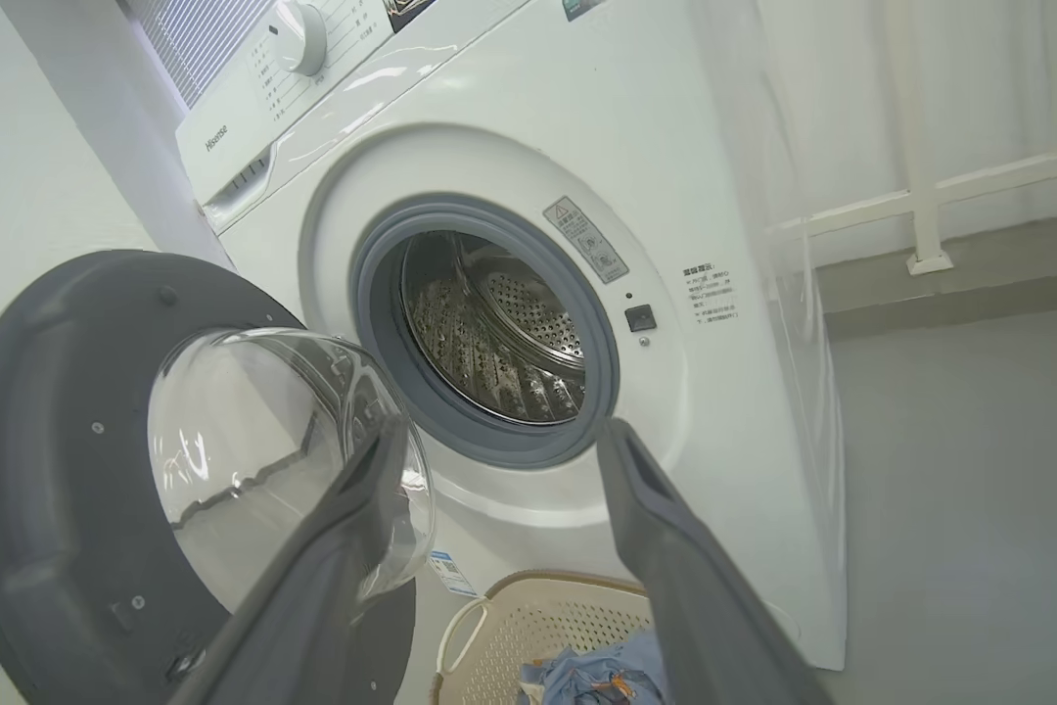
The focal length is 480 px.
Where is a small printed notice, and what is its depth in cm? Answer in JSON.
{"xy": [711, 290], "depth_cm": 33.0}
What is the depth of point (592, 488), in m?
0.523
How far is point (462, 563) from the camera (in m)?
0.723
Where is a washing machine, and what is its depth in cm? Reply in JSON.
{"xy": [489, 169], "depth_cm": 38.2}
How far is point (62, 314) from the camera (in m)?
0.278
